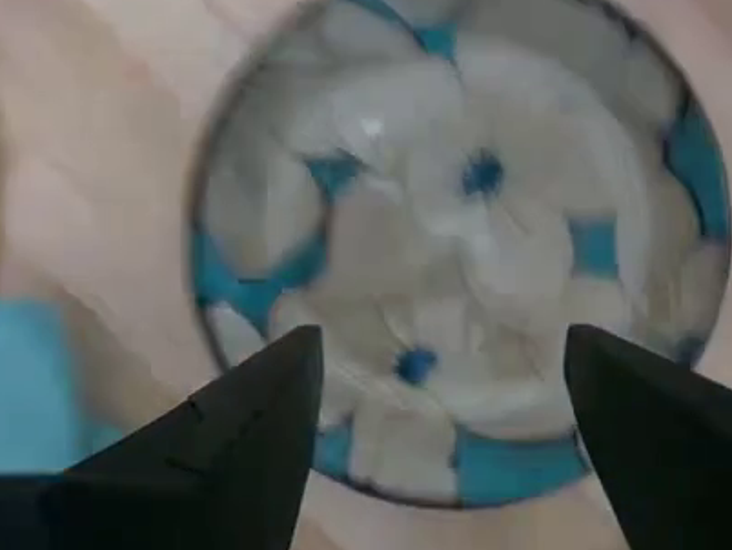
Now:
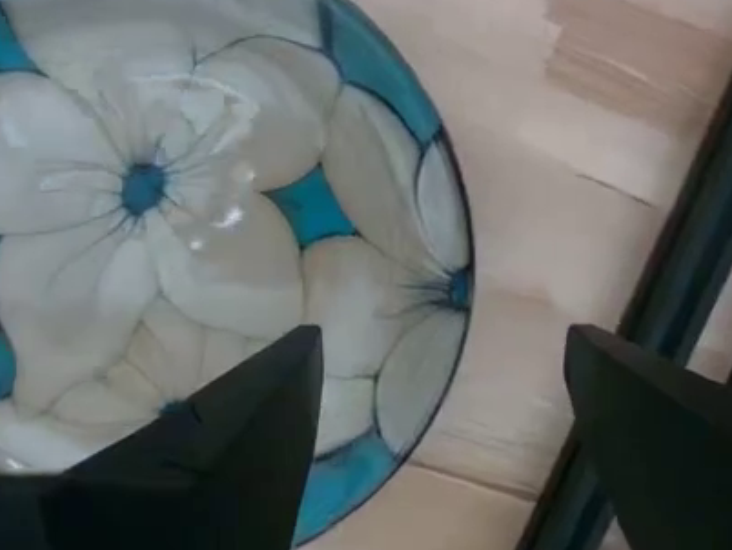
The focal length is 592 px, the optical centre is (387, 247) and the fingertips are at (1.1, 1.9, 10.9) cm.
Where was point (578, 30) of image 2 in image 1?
out of view
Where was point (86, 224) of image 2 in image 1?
[428, 183]
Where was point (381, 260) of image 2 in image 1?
[630, 309]
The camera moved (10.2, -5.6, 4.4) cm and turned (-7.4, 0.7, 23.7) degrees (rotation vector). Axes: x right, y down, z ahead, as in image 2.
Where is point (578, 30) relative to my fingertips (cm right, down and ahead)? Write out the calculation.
In image 1: out of view, so can't triangulate
Depth by eye ≈ 22.5 cm
Right of the camera = (x - centre x) * depth / focal length = (578 - 387) * 22.5 / 592 = 7.3 cm
Down from the camera = (y - centre y) * depth / focal length = (30 - 247) * 22.5 / 592 = -8.2 cm
Offset = (right, down, depth) - fingertips = (7.3, -8.2, 22.5) - (1.1, 1.9, 10.9) = (6.2, -10.1, 11.6) cm
Would the fingertips close on that exact spot? no
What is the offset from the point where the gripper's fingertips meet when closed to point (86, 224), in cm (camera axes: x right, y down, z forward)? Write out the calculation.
In image 1: (428, 183)
Lens distortion: small
Corrected for the turn = (428, 183) rotated by (7.4, -0.7, -23.7) degrees = (376, 96)
Parallax in x = 376 - 86 = 290 px
Pixels from centre = 376 - 387 = -11 px
Depth = (focal length * move right - pixels from centre * move ahead) / parallax = (592 * 10.2 - (-11) * 4.4) / 290 = (6038.4 - (-48.4)) / 290 = 6086.8 / 290 = 21.0 cm
Right of the camera = (x - centre x) * depth / focal length = (86 - 387) * 21.0 / 592 = -10.7 cm
Down from the camera = (y - centre y) * depth / focal length = (224 - 247) * 21.0 / 592 = -0.8 cm
Offset = (right, down, depth) - fingertips = (-10.7, -0.8, 21.0) - (1.1, 1.9, 10.9) = (-11.8, -2.7, 10.1) cm
Would the fingertips close on that exact spot? no
